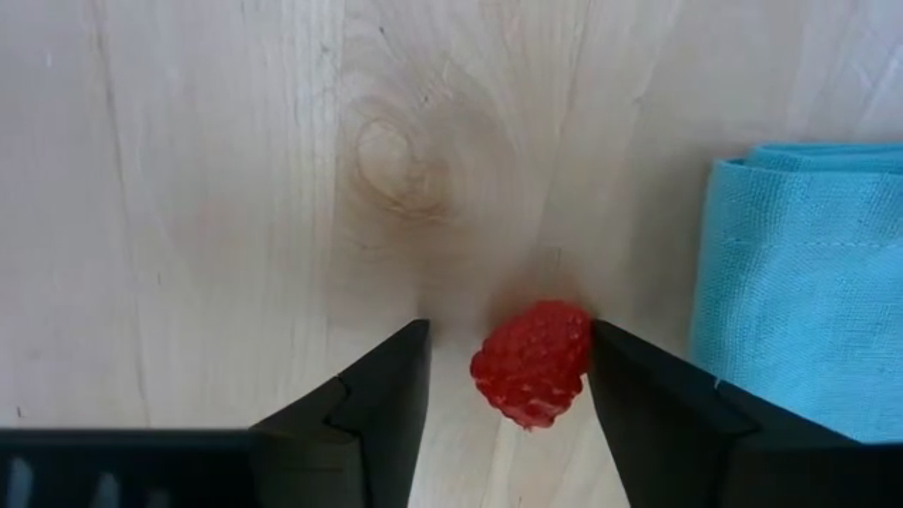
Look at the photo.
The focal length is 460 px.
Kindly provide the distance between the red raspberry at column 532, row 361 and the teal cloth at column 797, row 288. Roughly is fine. I get 6 centimetres.
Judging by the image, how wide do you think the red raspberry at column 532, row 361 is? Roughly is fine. 2 centimetres wide.
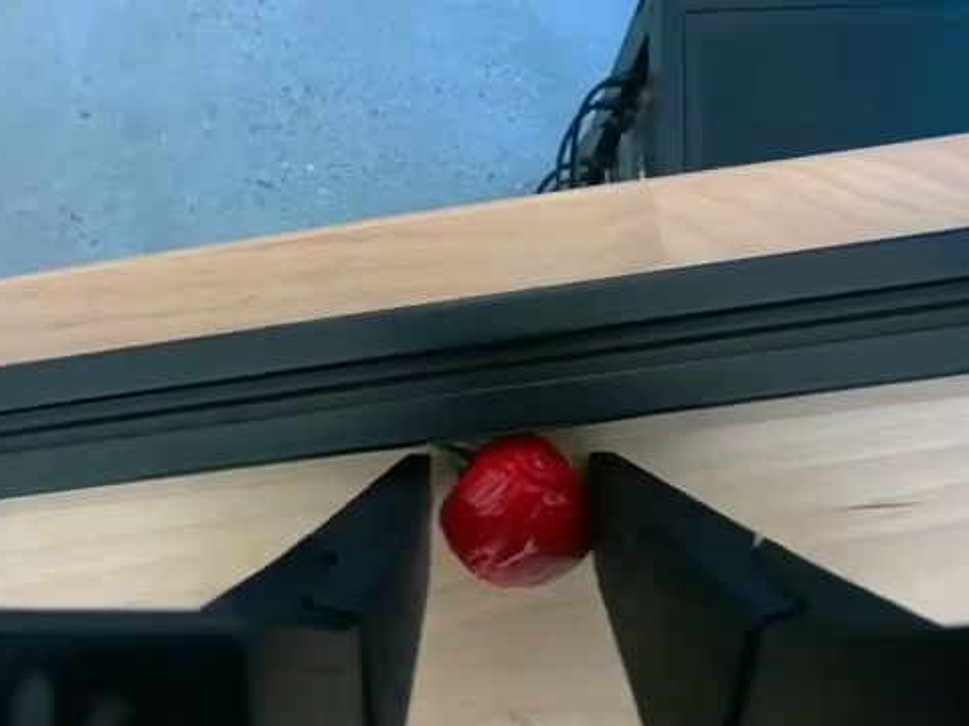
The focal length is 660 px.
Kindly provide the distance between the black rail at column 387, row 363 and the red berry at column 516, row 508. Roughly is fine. I get 3 centimetres.
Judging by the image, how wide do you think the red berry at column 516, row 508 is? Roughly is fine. 2 centimetres wide.
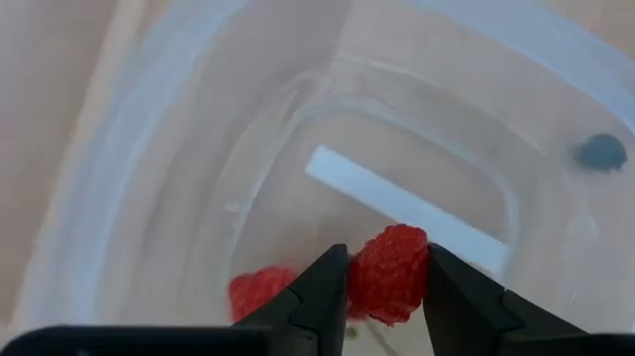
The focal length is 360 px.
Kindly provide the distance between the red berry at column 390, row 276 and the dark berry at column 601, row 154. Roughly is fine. I get 11 centimetres.
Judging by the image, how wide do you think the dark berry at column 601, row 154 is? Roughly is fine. 2 centimetres wide.
